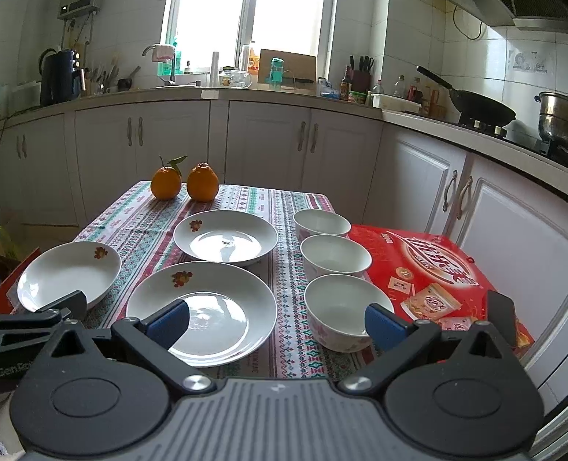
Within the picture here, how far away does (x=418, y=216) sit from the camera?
949 mm

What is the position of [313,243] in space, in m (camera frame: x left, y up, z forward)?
(-0.048, -0.021, 0.442)

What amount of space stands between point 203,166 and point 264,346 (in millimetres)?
457

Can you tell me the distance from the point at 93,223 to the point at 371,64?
1.679 metres

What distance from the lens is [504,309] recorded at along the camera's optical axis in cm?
39.1

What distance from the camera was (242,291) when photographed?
35.7 centimetres

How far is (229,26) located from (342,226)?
5.417ft

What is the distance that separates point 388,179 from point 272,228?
90.4 centimetres

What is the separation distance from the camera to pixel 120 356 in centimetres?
7.4

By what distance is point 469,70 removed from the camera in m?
1.065

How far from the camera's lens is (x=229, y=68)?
1395 millimetres

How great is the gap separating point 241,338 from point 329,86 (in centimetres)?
161.2

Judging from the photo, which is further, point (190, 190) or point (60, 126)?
point (60, 126)

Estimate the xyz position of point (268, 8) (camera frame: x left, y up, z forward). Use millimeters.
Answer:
(93, 1466, 1352)

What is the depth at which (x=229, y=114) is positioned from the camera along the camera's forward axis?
1144 mm

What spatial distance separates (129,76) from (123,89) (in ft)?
0.323

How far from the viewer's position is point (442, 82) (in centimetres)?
79.7

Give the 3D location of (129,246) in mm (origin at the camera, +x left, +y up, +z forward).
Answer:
(280, -28, 437)

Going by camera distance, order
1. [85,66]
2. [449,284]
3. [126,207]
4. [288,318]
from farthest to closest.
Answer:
1. [85,66]
2. [126,207]
3. [449,284]
4. [288,318]

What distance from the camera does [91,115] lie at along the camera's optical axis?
3.336 ft

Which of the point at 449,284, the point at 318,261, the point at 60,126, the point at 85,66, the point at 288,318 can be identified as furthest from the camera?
the point at 85,66

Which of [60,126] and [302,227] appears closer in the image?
[302,227]

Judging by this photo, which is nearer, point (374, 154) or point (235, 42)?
point (374, 154)
